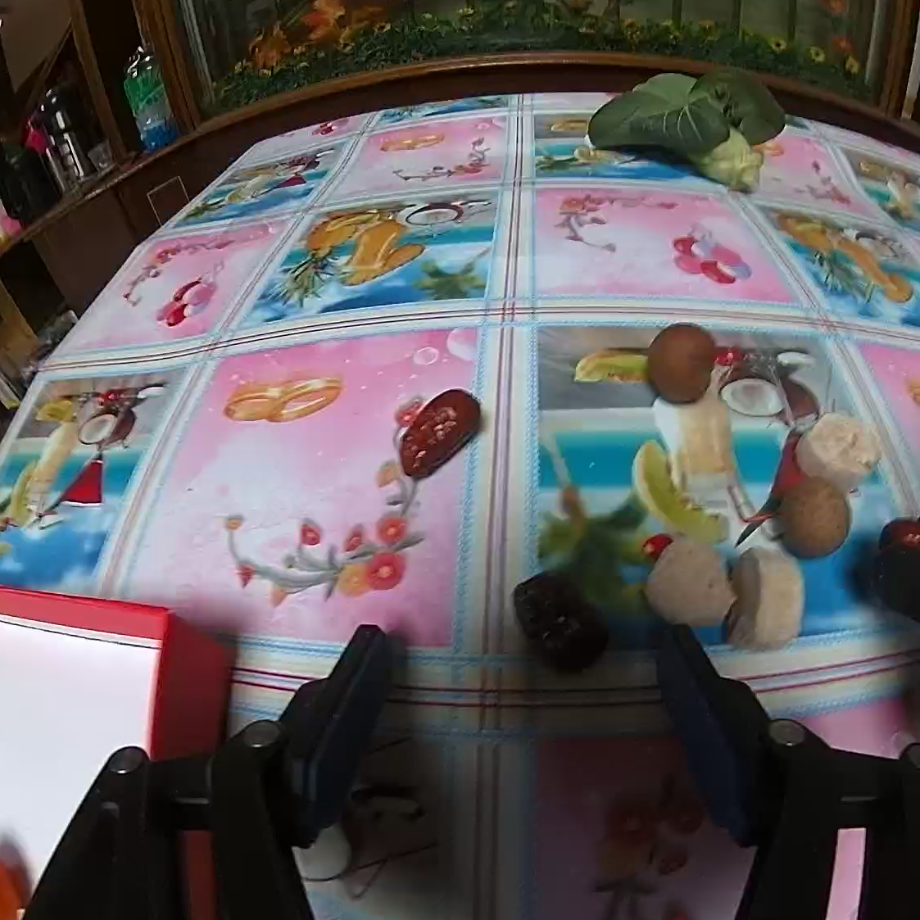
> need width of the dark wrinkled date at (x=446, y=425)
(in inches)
The real width of the dark wrinkled date at (x=446, y=425) is roughly 0.6 inches.
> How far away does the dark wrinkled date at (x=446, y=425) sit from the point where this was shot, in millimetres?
Relative to the camera, the dark wrinkled date at (x=446, y=425) sits at a depth of 151 millimetres.
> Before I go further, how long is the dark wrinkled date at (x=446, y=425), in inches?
Taking its longest dimension, the dark wrinkled date at (x=446, y=425) measures about 1.2 inches.
